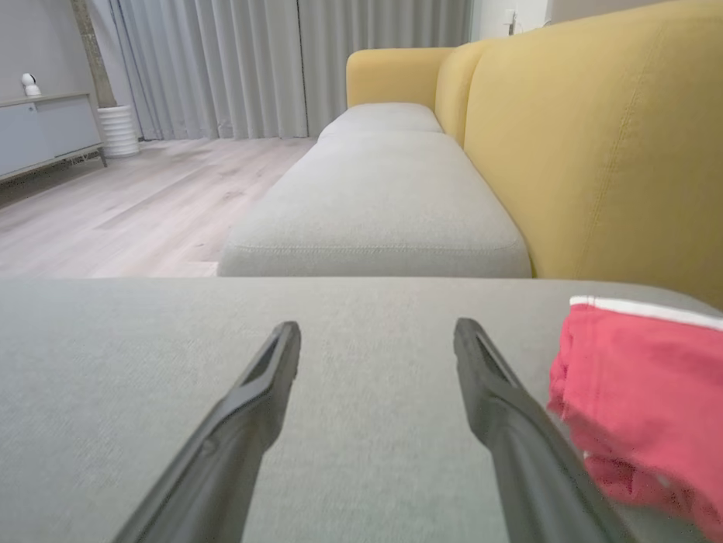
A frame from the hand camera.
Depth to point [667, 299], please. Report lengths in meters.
0.442 meters
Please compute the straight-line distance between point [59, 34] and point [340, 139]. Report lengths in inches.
112.9 inches
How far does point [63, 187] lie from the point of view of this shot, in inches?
98.2 inches
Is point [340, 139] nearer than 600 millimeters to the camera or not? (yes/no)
no
